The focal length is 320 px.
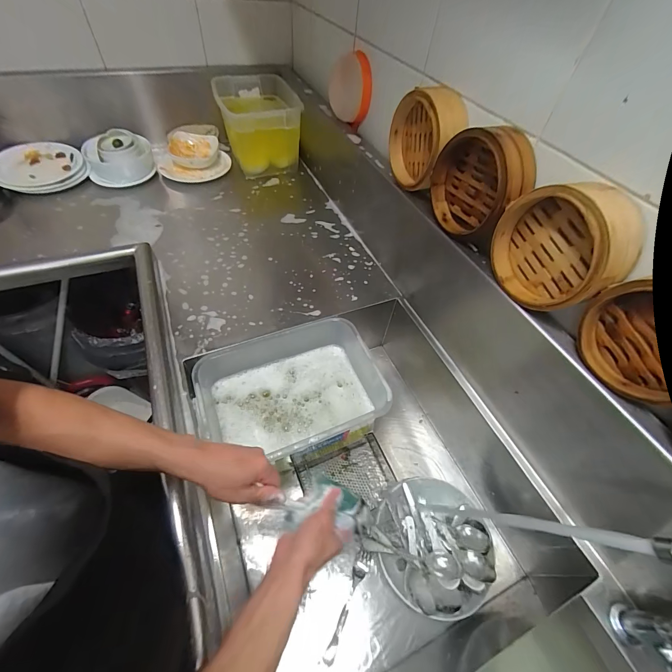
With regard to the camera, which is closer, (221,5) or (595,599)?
(595,599)

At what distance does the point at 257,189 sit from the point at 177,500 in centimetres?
93.0

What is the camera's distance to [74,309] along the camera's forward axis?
1160 millimetres

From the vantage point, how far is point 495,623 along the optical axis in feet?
1.756

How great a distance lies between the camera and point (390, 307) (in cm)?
79.5

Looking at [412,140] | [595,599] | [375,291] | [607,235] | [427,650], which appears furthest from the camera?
[375,291]

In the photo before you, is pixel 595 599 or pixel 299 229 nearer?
pixel 595 599

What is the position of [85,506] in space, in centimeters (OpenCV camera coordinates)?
(-22.6, 15.4, 28.6)

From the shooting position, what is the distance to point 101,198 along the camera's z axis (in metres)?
0.964

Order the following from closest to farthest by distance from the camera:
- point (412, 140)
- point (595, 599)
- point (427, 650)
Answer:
point (595, 599) < point (427, 650) < point (412, 140)

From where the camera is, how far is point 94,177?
3.300 ft

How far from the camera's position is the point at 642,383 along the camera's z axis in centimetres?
39.2

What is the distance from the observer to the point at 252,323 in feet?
2.307

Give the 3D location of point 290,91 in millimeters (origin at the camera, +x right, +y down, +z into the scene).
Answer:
(-160, -856, 1110)

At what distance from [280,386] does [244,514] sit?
1.007 ft

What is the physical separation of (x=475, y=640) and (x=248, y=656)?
1.416 ft

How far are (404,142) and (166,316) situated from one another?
0.639 metres

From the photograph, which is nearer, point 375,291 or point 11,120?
point 375,291

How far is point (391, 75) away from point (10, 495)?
3.161 ft

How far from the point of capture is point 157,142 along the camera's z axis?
121.0cm

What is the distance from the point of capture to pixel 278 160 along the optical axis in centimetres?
106.4

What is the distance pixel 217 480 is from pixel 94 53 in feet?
4.571

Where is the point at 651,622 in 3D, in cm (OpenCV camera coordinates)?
(40.0, 36.3, 40.2)
